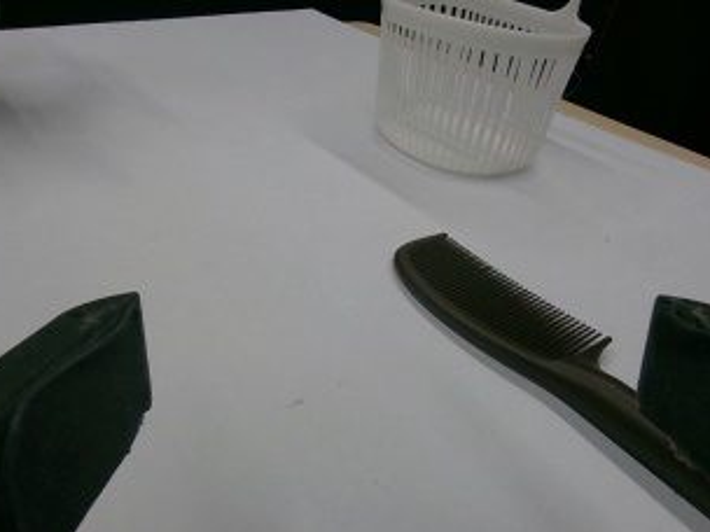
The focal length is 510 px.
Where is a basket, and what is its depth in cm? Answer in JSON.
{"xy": [479, 54], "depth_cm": 29.2}
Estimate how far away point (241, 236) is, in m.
0.270
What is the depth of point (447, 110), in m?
0.321
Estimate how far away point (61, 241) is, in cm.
25.4
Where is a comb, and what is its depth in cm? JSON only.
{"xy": [493, 311], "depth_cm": 23.2}
